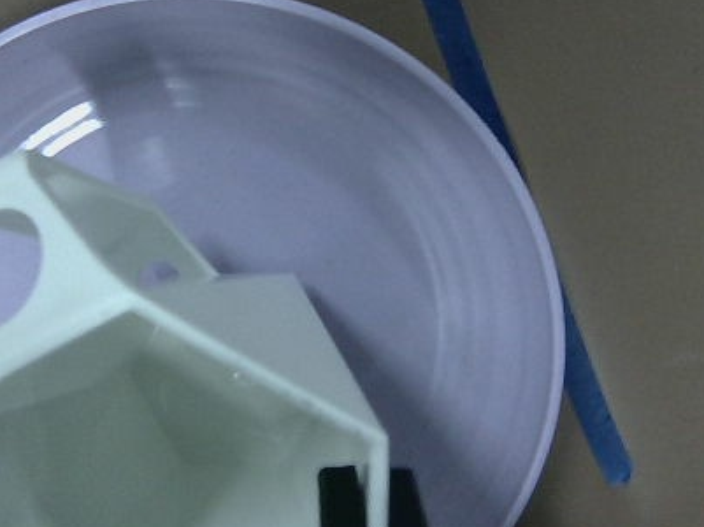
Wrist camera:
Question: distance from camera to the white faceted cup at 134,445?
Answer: Measured from the camera, the white faceted cup at 134,445 is 216 millimeters away.

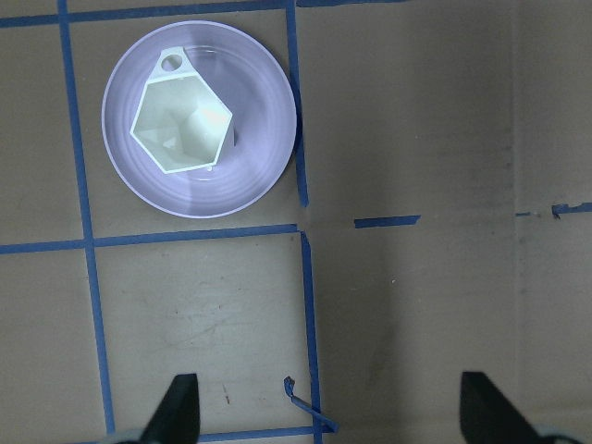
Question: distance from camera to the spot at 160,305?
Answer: Measured from the camera, the spot at 160,305 is 486 millimeters away.

